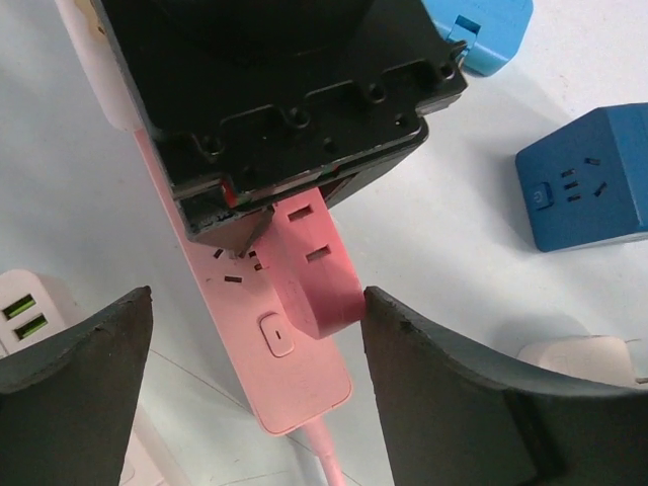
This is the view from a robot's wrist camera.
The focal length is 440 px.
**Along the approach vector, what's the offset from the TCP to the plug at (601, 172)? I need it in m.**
0.069 metres

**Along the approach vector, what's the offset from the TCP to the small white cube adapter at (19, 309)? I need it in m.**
0.011 metres

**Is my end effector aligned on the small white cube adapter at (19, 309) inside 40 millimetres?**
no

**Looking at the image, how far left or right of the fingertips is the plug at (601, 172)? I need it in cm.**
15.7 centimetres to the right

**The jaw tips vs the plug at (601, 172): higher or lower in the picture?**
lower

